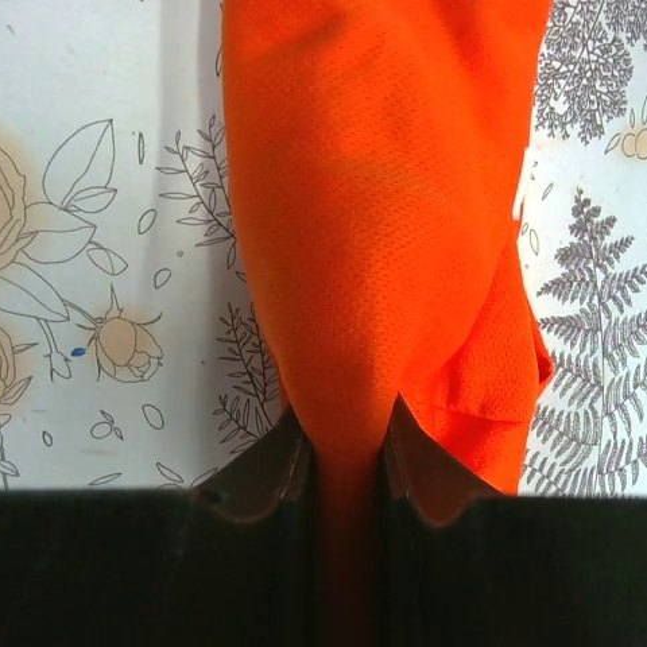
Question: Exercise: find the lateral displacement from the fingertips to the orange cloth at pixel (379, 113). I need it in centimetres.
Answer: 0.6 to the right

Question: how far ahead along the gripper direction is the orange cloth
I need it in centimetres.
Answer: 2.5

